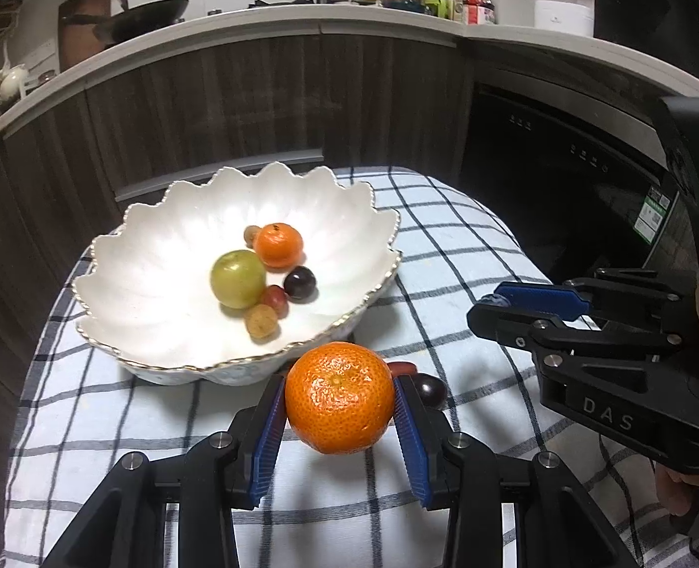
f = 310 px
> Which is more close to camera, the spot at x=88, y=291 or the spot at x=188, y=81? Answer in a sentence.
The nearer one is the spot at x=88, y=291.
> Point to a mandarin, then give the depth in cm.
x=338, y=398, 10 cm
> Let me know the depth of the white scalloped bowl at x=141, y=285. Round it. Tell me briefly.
Roughly 25 cm from the viewpoint.
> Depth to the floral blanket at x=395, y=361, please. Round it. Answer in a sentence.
I'd need a view that shows the floral blanket, and this one doesn't.
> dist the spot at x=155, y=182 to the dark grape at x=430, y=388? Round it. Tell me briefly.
Around 80 cm.
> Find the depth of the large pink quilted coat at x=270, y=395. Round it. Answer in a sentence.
No large pink quilted coat in view, so I can't say.
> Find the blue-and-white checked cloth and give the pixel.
x=442, y=243
